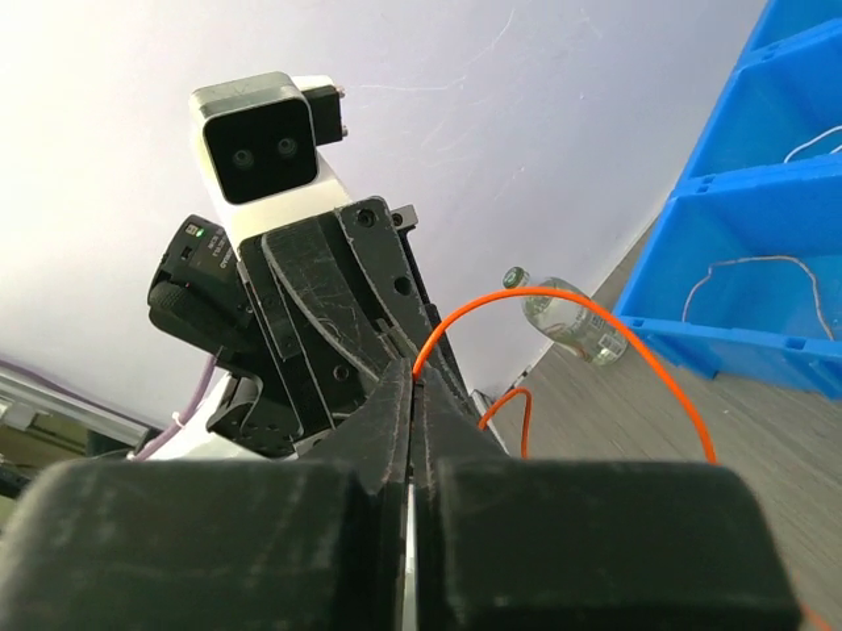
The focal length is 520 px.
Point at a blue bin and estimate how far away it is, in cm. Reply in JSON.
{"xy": [765, 345], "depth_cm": 34.8}
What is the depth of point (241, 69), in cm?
58.1
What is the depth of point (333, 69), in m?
0.596
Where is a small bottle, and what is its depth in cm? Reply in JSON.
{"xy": [571, 325], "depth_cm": 57.0}
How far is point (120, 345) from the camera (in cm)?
68.7
